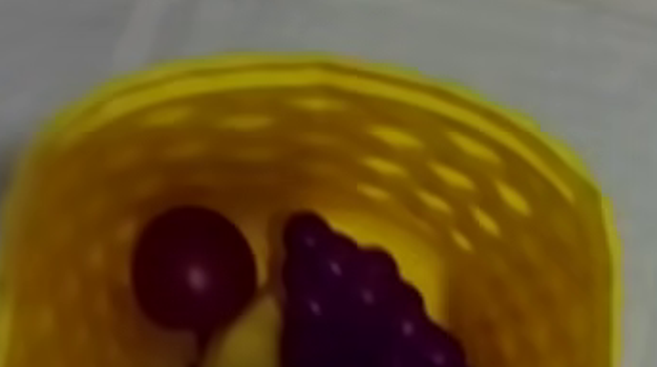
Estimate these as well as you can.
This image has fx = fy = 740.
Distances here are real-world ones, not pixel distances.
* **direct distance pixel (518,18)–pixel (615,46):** 55 mm
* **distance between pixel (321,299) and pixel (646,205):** 179 mm
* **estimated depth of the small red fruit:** 291 mm
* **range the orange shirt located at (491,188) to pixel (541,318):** orange shirt not found
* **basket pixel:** (549,270)
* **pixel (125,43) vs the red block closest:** no red block in view
